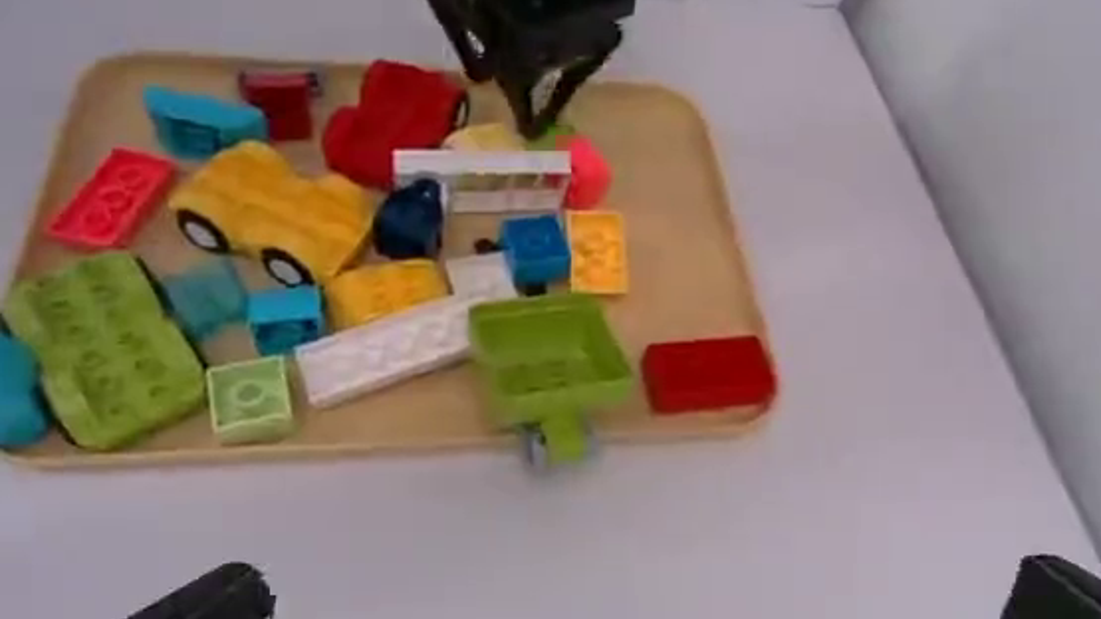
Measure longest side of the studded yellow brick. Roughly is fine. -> 58 mm
